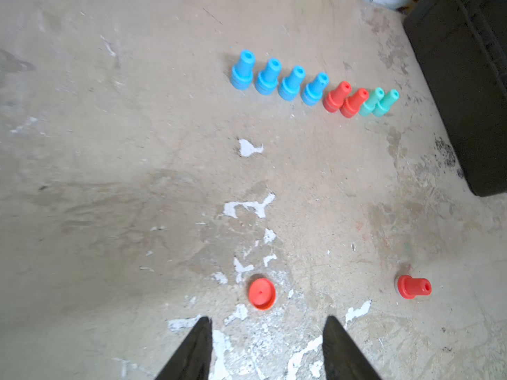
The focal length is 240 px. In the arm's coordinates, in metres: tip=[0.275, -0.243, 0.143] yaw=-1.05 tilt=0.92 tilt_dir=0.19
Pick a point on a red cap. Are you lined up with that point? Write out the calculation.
Red cap: pixel (262, 293)
Going straight down, the gripper lands at: (212, 312)
Error right in the picture ≈ 0.046 m
Error up in the picture ≈ 0.015 m
Picture right, in the arm's axes = (cos(yaw), sin(yaw)) = (cos(-1.05), sin(-1.05)) = (0.498, -0.867)
Picture up, in the arm's axes = (-sin(yaw), cos(yaw)) = (0.867, 0.498)
Move = error right · picture right + error up · picture up = 0.046 · (0.498, -0.867) + 0.015 · (0.867, 0.498) = (0.036, -0.032) m
New position = tip + move = (0.275, -0.243) + (0.036, -0.032) = (0.311, -0.275) m
Length of the move = √(0.036² + (-0.032)²) = 0.048 m
Lined up (within 0.02 m)? 0.048 ≥ 0.02, so no
